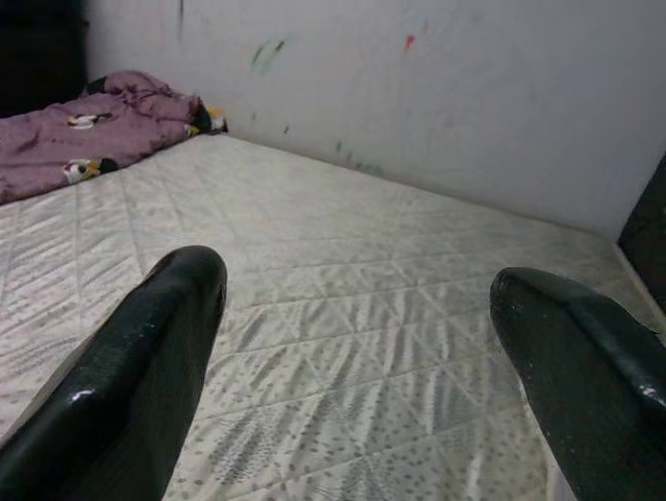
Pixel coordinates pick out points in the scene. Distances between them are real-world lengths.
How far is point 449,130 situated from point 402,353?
78.0 centimetres

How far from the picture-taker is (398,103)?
1.222 meters

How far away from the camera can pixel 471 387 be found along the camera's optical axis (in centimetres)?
61.2

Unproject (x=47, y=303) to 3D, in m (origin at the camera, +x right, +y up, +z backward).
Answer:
(-0.424, -0.078, -0.628)

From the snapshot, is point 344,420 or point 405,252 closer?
point 344,420

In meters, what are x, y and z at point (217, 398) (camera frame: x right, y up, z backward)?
(-0.145, -0.184, -0.529)

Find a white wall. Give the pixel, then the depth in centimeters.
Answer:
(416, 94), 119.5 centimeters

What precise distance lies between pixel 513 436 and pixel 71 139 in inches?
47.24

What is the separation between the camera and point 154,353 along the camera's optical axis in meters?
0.064

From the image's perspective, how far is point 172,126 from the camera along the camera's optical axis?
1.289m

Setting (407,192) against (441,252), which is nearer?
(441,252)

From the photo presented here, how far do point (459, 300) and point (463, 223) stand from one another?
357mm

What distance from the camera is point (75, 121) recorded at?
1.199m

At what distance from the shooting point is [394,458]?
49.6cm

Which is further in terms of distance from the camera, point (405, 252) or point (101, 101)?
point (101, 101)

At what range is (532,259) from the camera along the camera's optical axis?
3.256 feet

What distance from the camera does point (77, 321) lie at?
0.604 metres

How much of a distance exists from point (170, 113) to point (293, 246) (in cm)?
75.9
